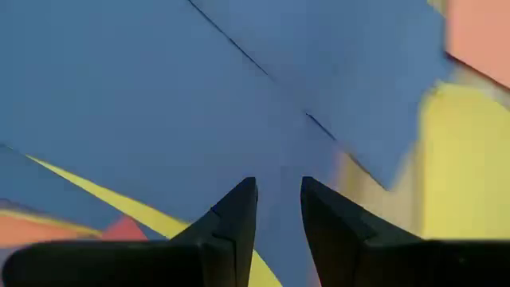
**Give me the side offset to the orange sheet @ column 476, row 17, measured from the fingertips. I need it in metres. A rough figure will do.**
right 0.26m

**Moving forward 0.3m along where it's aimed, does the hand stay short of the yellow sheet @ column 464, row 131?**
nope

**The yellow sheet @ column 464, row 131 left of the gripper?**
nope

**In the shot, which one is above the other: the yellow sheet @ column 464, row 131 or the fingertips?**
the yellow sheet @ column 464, row 131

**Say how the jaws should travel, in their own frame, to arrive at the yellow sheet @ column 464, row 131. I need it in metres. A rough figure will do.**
right 0.20m, then down 0.02m, then forward 0.16m

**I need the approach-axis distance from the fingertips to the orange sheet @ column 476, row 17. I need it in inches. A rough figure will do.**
10in

